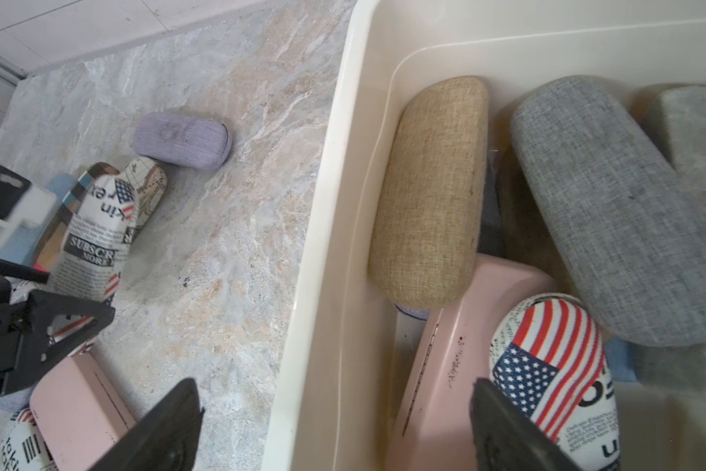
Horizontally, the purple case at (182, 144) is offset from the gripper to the left.
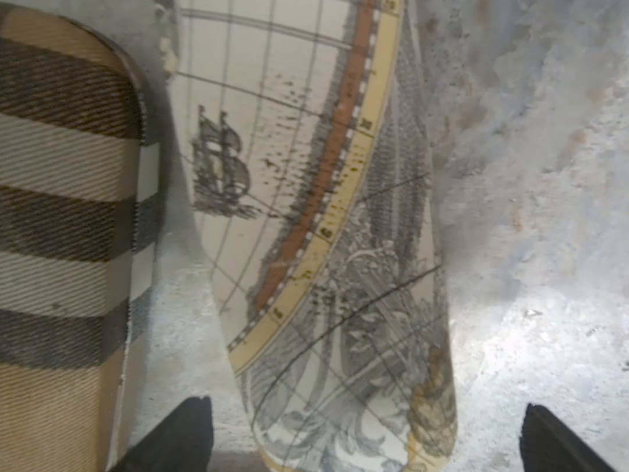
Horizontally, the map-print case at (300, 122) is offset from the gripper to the left.
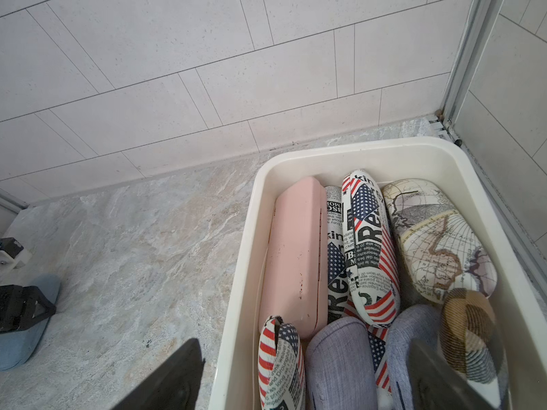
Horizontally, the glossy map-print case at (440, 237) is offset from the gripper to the right.
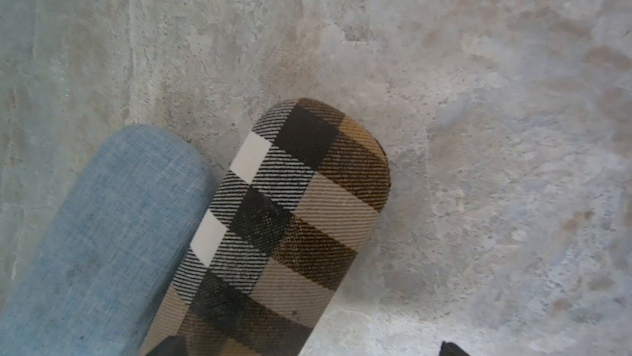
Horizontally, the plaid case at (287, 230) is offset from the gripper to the left.
